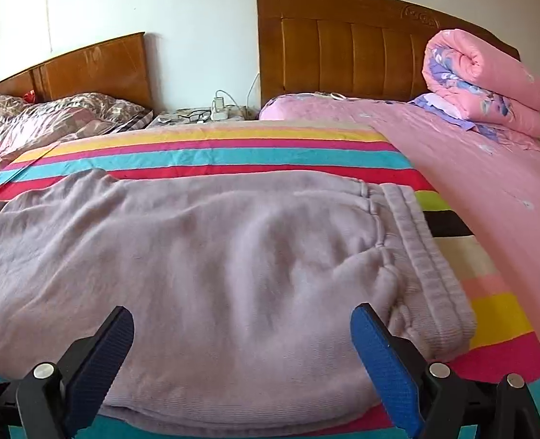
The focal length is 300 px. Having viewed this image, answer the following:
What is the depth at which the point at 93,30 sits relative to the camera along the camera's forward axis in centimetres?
125.4

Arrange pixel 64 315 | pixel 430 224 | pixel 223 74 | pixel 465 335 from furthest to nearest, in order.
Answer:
pixel 223 74, pixel 430 224, pixel 64 315, pixel 465 335

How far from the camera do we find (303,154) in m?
0.431

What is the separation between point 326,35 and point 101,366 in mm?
1585

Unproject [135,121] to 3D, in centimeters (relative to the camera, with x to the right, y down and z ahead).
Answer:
(-67.6, -51.2, 134.9)

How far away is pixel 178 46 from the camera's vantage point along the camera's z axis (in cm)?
139.3

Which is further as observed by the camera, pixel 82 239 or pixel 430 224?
pixel 430 224

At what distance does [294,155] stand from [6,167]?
0.632 meters

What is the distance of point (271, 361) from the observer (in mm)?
148

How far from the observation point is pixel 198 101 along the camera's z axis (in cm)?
158.8

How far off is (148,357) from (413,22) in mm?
1840

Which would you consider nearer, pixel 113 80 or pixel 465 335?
pixel 465 335

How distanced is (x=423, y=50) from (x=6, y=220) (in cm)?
183.7

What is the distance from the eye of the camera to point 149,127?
1333mm

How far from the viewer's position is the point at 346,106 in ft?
3.863

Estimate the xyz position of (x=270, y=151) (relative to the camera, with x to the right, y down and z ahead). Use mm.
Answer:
(1, -101, 436)

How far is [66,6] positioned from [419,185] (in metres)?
2.022

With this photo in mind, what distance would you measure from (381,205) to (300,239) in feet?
0.280

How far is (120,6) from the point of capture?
3.930ft

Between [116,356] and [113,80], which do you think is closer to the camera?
[116,356]

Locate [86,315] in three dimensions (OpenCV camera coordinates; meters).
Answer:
(-0.131, 0.068, 0.176)

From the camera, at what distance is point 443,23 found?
124.6cm

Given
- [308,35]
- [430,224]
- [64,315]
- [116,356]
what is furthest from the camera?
[308,35]
